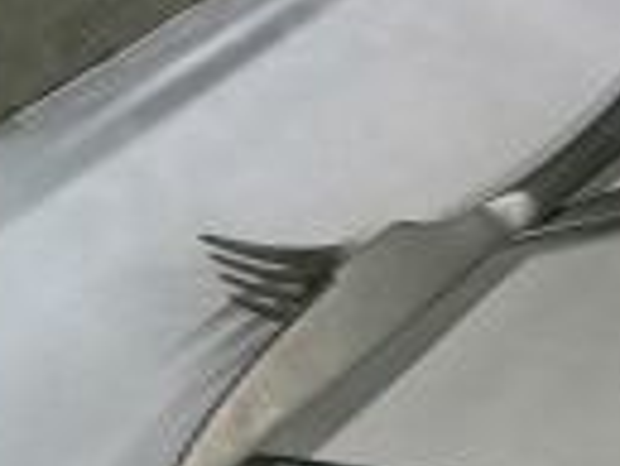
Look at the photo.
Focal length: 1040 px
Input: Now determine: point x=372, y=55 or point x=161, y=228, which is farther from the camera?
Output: Point x=372, y=55, it's more distant.
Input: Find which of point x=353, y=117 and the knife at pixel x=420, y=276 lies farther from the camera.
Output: Point x=353, y=117.
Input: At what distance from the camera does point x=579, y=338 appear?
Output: 26.2 centimetres from the camera.
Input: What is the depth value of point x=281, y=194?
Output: 26.3 centimetres or so.
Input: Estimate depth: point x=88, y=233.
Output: Maybe 24.1 centimetres.
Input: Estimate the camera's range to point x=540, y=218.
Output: That's 27.2 centimetres.
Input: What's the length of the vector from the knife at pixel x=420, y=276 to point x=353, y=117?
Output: My estimate is 6.1 centimetres.
